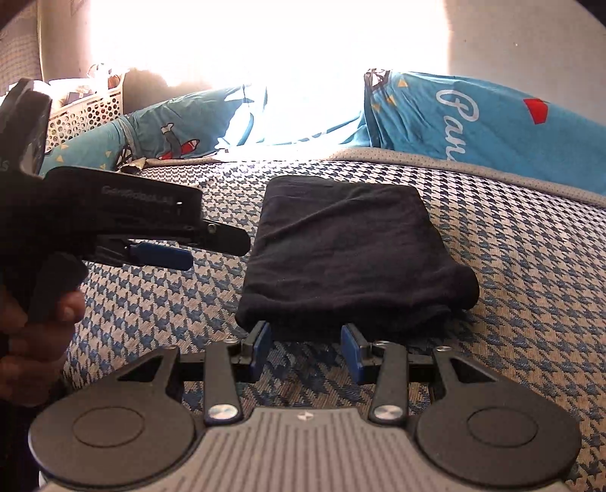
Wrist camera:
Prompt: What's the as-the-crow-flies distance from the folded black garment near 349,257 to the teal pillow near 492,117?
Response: about 43.1 centimetres

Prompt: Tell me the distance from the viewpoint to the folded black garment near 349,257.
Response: about 23.5 centimetres

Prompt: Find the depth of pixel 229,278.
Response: about 27.5 centimetres

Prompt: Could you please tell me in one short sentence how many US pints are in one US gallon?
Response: There are 8 US pints in one US gallon.

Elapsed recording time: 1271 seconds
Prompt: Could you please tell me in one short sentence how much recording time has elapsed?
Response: The elapsed recording time is 1271 seconds.

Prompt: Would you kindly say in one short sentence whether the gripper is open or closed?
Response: The gripper is open.

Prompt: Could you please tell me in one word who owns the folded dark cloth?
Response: Unknown

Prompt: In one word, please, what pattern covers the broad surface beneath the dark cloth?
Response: Houndstooth

